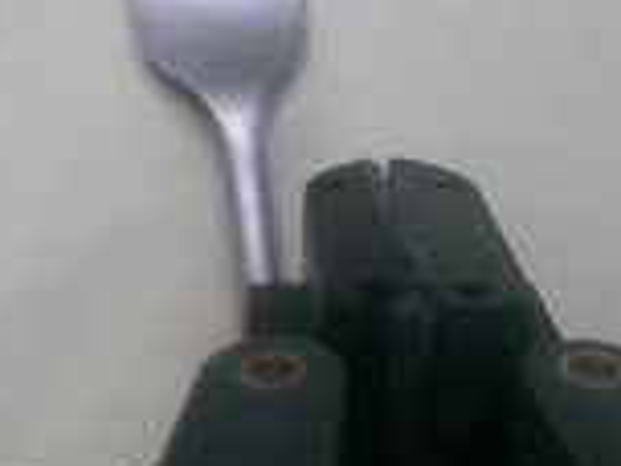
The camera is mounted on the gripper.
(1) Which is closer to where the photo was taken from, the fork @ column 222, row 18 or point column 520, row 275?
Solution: Point column 520, row 275.
